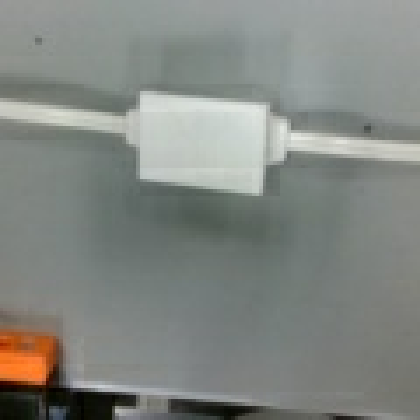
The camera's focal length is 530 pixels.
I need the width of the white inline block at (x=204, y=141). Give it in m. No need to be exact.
Roughly 0.03 m.
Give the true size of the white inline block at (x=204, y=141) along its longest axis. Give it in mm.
Looks like 43 mm.
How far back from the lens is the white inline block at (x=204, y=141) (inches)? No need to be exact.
The camera is 7 in from the white inline block at (x=204, y=141).
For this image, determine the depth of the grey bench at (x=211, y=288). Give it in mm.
226 mm.
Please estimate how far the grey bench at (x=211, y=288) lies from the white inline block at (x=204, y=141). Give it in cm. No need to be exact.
Straight line: 7 cm.
